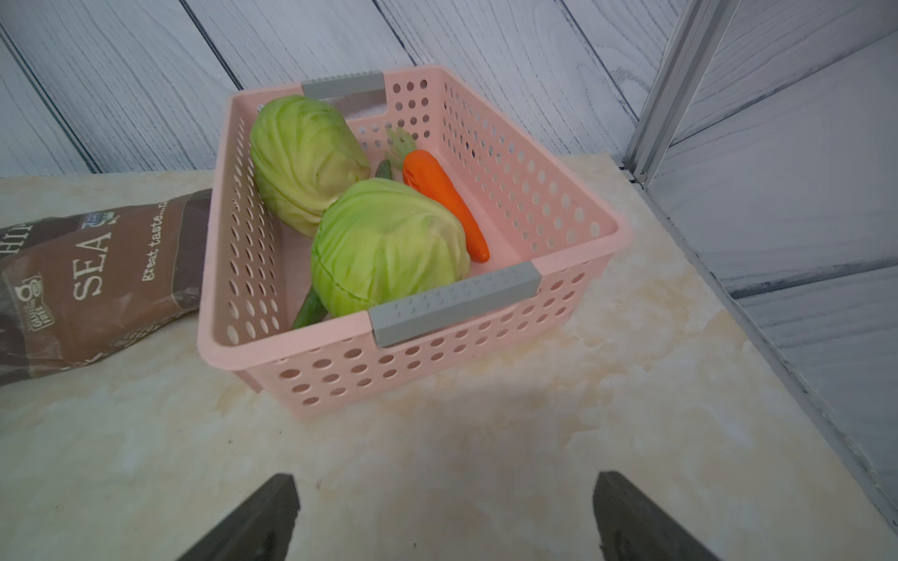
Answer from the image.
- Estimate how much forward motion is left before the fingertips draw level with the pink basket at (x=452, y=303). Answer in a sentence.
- In the gripper's forward direction, the gap from the tips to the pink basket at (x=452, y=303) measures 2.2 in.
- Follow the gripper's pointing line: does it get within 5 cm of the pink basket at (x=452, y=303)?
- Yes
